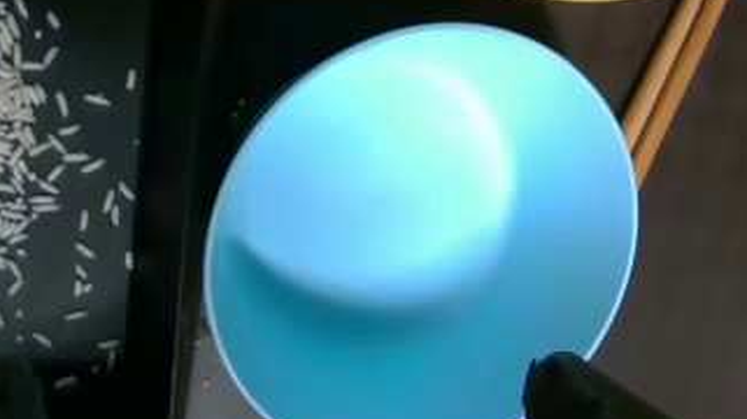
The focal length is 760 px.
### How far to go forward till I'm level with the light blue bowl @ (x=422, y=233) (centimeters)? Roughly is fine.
13

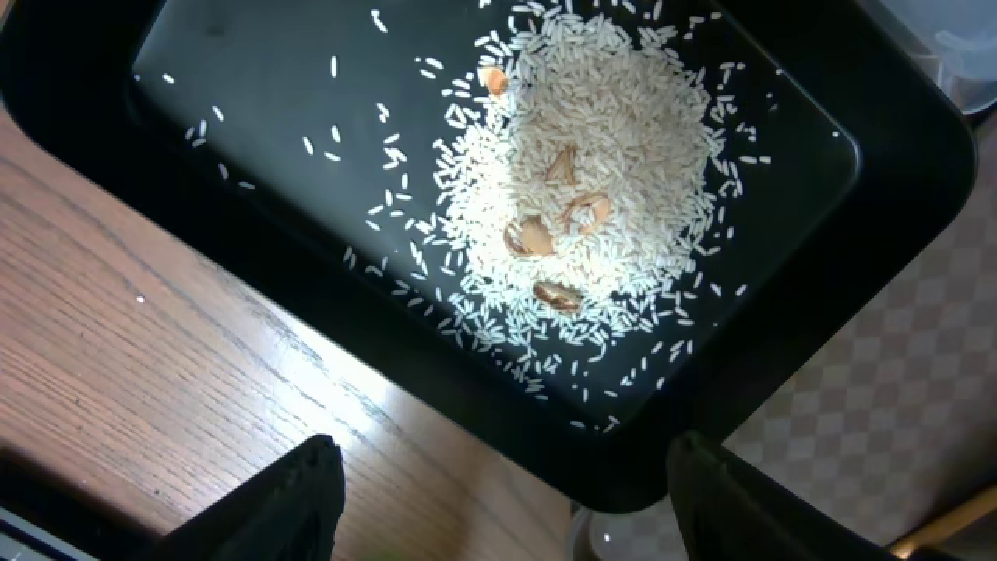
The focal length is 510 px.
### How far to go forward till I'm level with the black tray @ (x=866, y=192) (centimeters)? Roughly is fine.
12

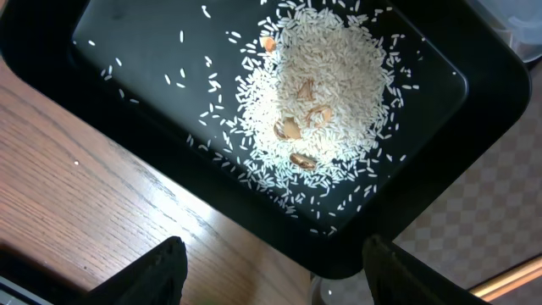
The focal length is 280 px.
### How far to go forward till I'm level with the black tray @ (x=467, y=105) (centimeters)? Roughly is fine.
12

